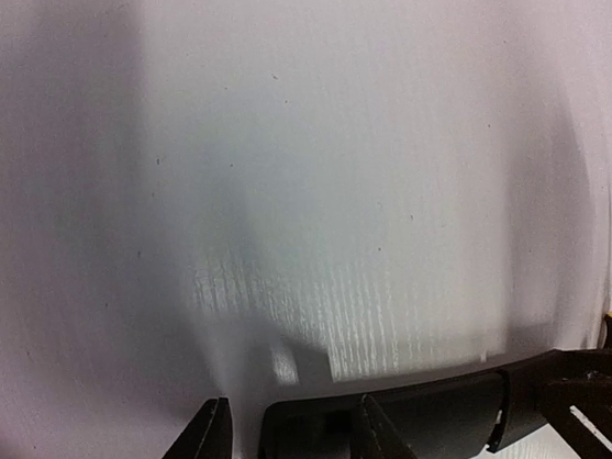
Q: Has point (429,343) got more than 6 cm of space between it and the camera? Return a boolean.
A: True
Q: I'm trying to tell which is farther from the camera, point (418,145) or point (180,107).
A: Point (418,145).
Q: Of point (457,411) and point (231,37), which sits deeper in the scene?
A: Point (457,411).
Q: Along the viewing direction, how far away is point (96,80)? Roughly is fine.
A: 8 cm.
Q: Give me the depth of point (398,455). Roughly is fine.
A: 7 cm.
